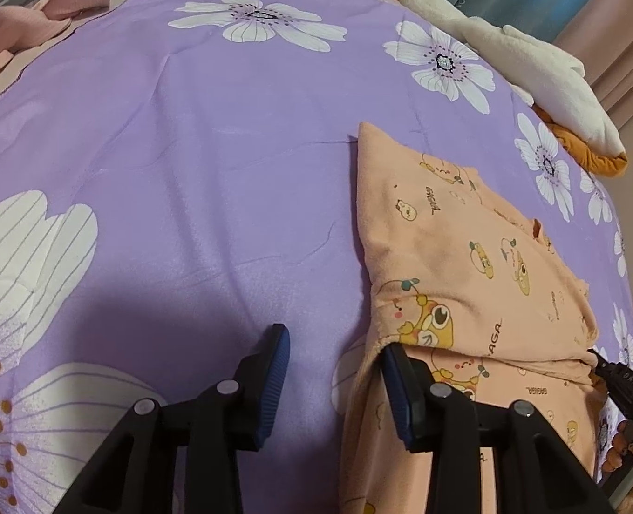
Q: Of the purple floral bedspread at 194,145 and the spot at 283,373, which sits deeper in the scene? Answer in a sentence.
A: I think the purple floral bedspread at 194,145.
Q: Distance to the spot at 470,128 exceeds distance to the spot at 357,342 by how much? Tell me briefly.
A: Estimated 0.208m.
Q: Let me know the depth of the spot at 328,285. Tell me briefly.
A: 0.132m or so.
Q: What is the depth value of the spot at 428,445? Answer in a sentence.
A: That's 0.061m.
Q: Depth difference? the spot at 545,99 vs. the spot at 259,224. Answer in a sentence.
A: The spot at 545,99 is farther by 0.321m.
